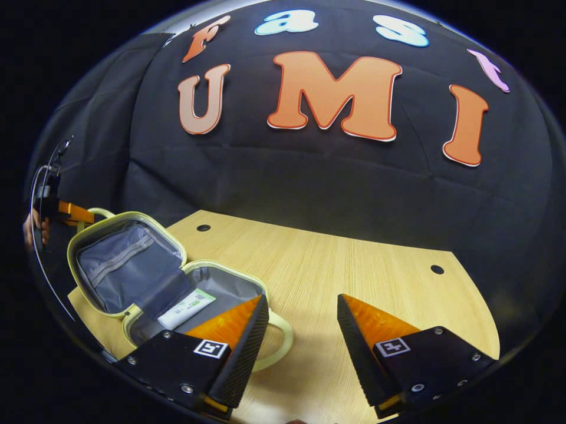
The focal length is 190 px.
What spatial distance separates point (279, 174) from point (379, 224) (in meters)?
0.372

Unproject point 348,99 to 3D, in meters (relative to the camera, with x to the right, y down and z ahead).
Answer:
(0.160, -0.336, 0.405)

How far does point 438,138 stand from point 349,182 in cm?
31.3

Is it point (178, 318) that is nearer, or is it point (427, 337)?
point (427, 337)

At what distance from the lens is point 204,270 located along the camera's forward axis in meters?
0.362

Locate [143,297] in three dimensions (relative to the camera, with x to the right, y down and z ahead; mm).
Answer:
(-248, 158, 238)

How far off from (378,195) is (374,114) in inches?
10.64

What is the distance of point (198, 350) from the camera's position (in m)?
0.060

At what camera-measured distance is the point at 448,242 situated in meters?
0.509

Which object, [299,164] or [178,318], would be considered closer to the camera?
[178,318]

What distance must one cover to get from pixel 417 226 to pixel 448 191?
174mm

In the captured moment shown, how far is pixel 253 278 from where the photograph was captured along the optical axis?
34.8cm

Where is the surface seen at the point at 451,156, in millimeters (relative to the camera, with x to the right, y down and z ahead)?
(465, -198, 373)

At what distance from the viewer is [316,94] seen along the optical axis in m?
0.430

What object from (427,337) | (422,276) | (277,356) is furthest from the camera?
(422,276)

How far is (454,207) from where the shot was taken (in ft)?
1.445

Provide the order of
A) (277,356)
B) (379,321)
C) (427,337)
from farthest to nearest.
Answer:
(277,356) → (379,321) → (427,337)

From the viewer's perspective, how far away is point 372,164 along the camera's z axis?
48.5 cm

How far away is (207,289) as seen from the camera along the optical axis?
13.91 inches

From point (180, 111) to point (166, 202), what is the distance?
0.437 metres

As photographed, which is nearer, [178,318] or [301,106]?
[178,318]

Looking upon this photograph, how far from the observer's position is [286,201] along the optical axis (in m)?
0.646

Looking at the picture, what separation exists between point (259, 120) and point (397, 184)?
0.455 m
